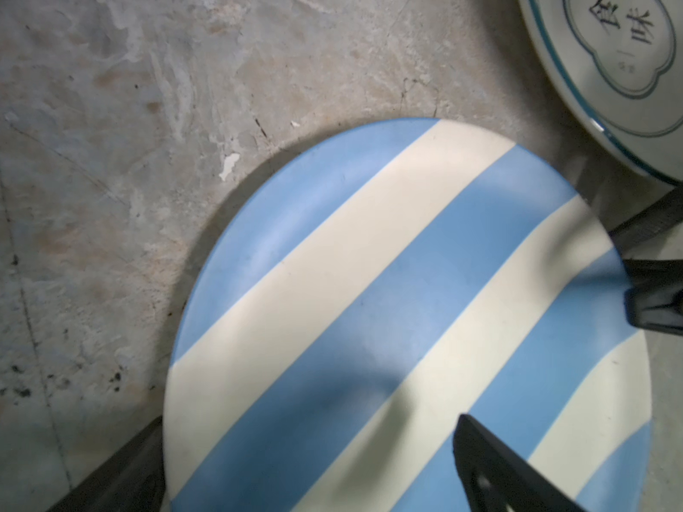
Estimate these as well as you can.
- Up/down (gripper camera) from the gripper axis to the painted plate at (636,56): Up
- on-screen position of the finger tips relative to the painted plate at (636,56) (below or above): Below
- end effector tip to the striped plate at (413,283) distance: 6 centimetres
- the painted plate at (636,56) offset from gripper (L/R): 20 centimetres right
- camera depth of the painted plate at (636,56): 17 centimetres
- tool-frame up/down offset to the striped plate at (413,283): 3 centimetres up
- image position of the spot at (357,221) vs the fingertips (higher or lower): Higher
